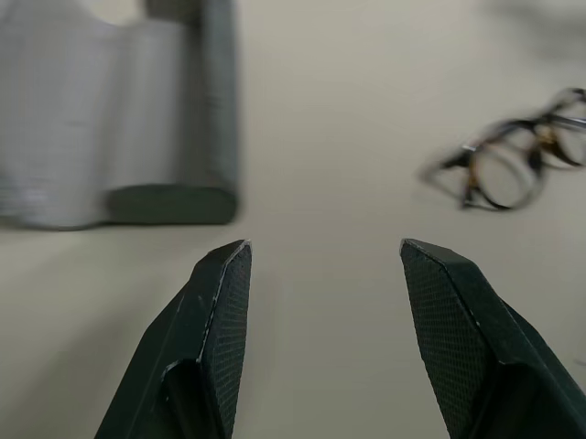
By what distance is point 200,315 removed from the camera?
0.066 metres

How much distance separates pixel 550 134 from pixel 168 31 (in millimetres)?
245

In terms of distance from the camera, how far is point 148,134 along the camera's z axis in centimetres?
17.8

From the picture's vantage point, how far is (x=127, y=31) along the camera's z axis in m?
0.217

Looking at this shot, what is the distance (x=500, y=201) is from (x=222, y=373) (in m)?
0.182

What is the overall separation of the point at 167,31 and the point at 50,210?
0.434 ft

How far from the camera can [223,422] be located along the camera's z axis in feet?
0.219

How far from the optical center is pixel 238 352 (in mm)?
80

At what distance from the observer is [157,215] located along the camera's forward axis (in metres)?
0.148

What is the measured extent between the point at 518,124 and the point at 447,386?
20.9cm

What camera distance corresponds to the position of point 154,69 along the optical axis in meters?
0.202

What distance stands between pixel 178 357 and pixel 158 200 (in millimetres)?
93

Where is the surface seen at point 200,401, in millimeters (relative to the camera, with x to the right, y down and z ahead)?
(-16, 31, 61)

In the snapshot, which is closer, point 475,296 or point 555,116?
point 475,296

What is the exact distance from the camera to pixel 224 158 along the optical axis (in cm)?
14.0

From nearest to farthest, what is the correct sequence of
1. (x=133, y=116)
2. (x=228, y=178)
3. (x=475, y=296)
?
(x=475, y=296) → (x=228, y=178) → (x=133, y=116)

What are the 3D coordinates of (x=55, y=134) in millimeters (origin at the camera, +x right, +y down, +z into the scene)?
(-112, -40, 168)

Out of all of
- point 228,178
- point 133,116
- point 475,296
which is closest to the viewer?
point 475,296

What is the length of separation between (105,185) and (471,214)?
0.180 m

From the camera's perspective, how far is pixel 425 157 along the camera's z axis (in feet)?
0.662

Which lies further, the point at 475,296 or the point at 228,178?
the point at 228,178

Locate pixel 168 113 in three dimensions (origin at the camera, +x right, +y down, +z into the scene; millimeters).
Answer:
(-64, -55, 185)

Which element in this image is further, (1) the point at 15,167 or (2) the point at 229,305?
(1) the point at 15,167
